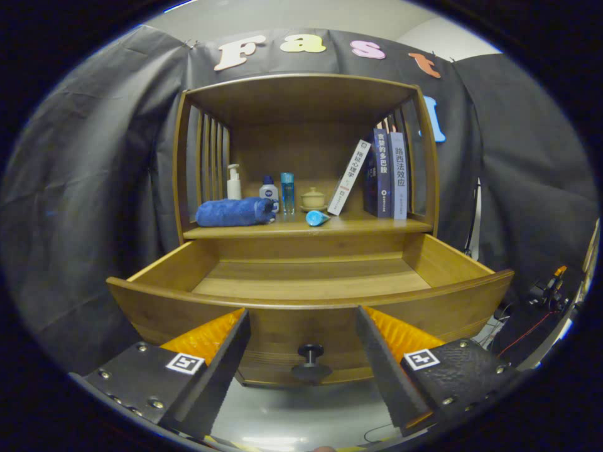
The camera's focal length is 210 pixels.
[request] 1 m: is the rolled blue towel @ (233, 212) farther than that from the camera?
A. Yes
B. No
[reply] B.
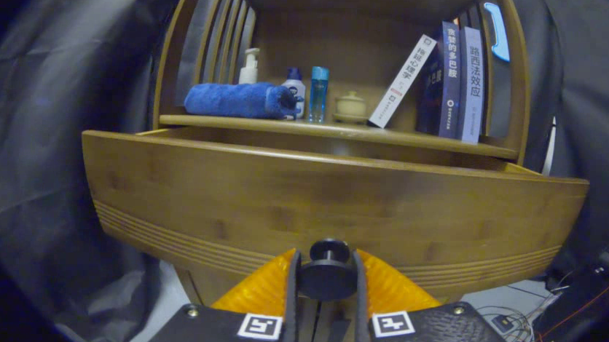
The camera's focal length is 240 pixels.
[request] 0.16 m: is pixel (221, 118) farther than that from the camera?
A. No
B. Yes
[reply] B.
